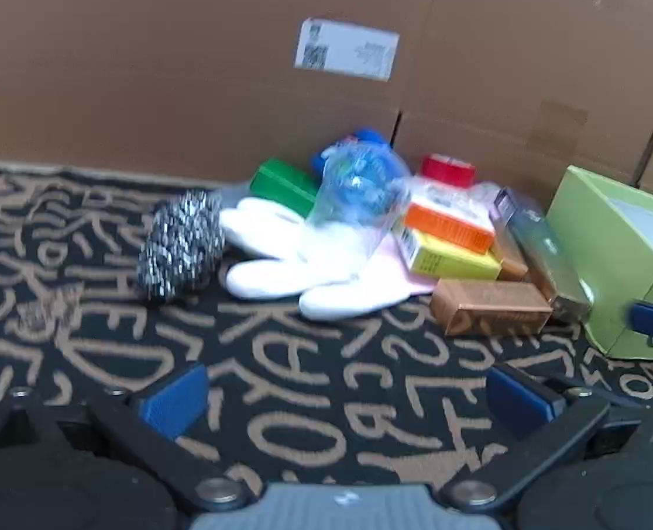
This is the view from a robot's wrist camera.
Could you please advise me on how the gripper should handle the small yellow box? Grip it gently by its opposite sides so that the box isn't crushed.
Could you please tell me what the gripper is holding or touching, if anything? The gripper doesn't appear to be holding anything.
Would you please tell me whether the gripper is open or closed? It is open.
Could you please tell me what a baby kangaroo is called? A joey.
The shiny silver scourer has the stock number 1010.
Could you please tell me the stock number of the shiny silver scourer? The stock number of the shiny silver scourer is 1010.
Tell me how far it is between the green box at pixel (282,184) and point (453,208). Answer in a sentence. The distance from the green box at pixel (282,184) to point (453,208) is 13 centimeters.
